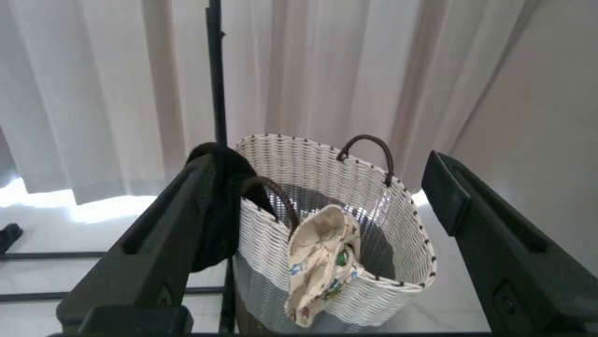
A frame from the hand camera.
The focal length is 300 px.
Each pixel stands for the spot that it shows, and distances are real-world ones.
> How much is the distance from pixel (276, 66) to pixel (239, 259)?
The distance is about 62.1 centimetres.
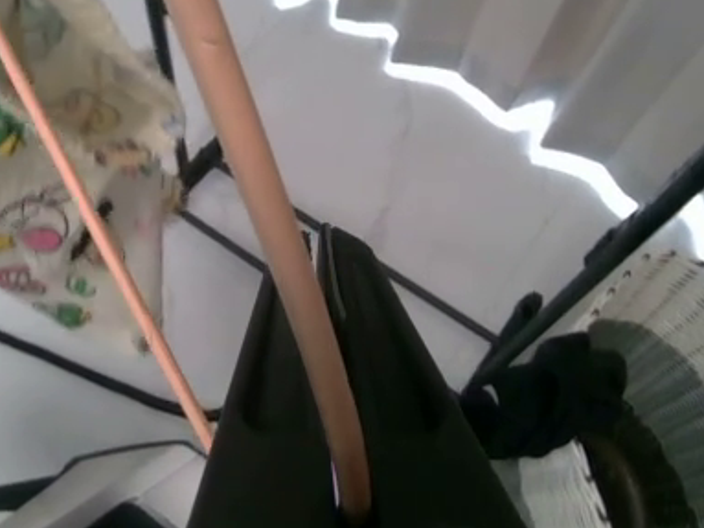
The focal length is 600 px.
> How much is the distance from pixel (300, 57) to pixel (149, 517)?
The distance is about 105.0 centimetres.
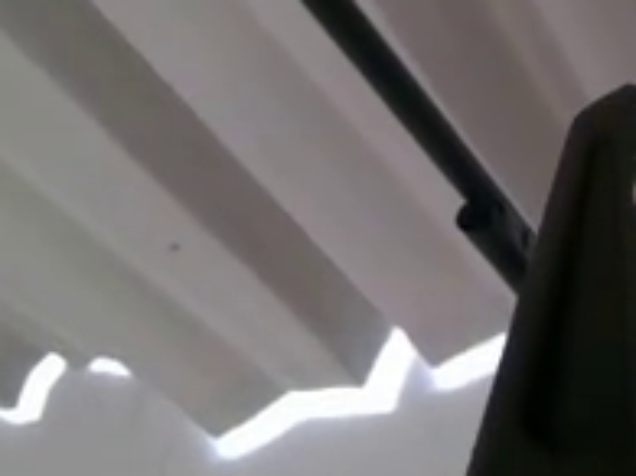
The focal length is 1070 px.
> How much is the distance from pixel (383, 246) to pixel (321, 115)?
The distance is about 23.5 centimetres.
